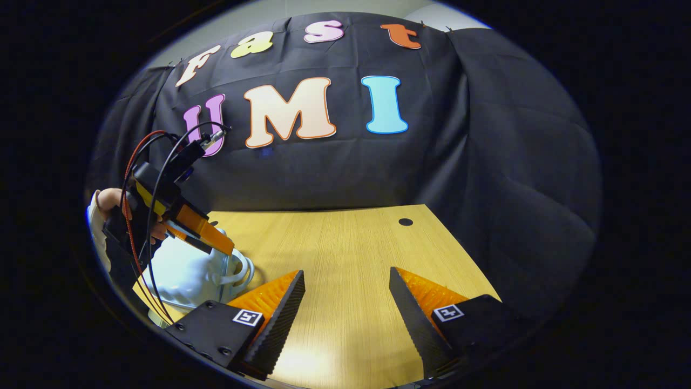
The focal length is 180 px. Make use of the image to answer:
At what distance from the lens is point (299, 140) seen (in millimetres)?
632

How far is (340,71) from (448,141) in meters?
0.60

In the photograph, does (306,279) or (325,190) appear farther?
(325,190)

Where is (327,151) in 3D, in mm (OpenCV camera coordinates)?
(-70, -219, 658)

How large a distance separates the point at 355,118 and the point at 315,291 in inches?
26.78

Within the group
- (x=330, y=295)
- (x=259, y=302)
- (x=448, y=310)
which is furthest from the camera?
(x=330, y=295)

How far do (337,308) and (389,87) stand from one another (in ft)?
2.88

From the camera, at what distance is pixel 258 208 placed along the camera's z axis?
748mm

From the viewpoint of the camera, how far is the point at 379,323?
0.888ft

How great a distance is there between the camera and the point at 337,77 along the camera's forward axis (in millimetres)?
542

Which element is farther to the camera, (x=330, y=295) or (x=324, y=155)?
(x=324, y=155)

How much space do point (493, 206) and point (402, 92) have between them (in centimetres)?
70.7

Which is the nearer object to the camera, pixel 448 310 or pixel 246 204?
pixel 448 310

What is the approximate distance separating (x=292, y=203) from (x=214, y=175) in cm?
44.3

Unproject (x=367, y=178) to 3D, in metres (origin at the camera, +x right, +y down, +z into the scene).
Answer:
(0.091, -0.106, 0.713)

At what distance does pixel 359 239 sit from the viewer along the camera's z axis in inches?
22.27

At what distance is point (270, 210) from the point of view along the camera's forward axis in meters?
0.76

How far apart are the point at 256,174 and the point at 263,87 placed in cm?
44.8

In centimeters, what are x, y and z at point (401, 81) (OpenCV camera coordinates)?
(24.3, -58.8, 55.1)

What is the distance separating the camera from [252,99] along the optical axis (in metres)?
0.54

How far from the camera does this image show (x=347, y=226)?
25.20 inches

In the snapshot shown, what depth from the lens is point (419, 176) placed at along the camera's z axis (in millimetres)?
729

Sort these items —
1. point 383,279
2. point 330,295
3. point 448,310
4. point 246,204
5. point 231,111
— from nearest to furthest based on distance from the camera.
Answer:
1. point 448,310
2. point 330,295
3. point 383,279
4. point 231,111
5. point 246,204
